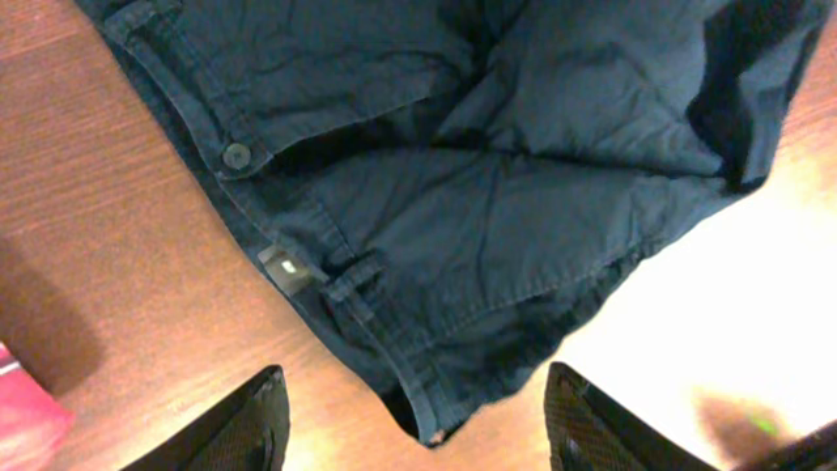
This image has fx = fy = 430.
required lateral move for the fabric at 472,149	right
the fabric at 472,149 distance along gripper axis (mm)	210
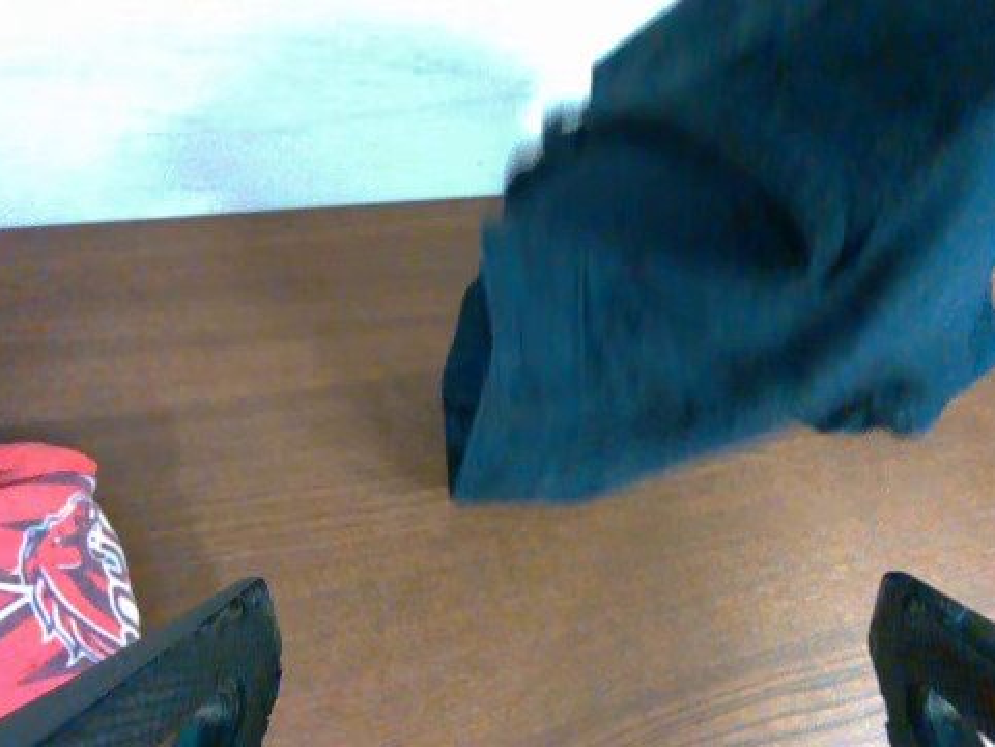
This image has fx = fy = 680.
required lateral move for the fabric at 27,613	left
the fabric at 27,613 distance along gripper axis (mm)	137
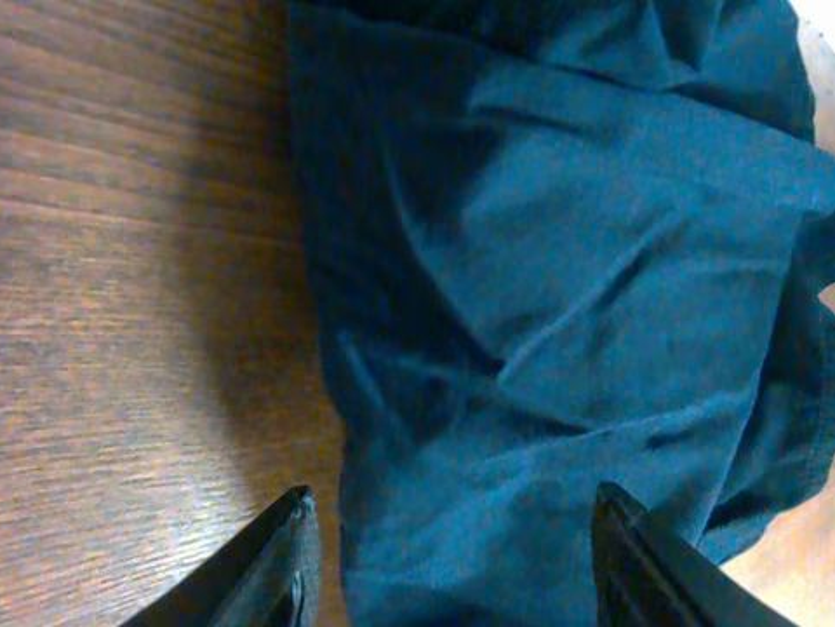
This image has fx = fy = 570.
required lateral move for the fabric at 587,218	right
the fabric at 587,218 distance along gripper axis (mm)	71
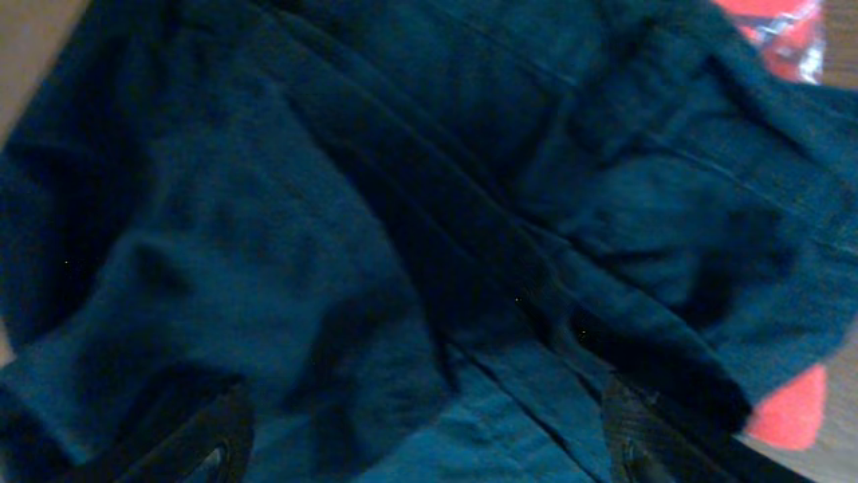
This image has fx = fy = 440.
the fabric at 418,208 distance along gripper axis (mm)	44
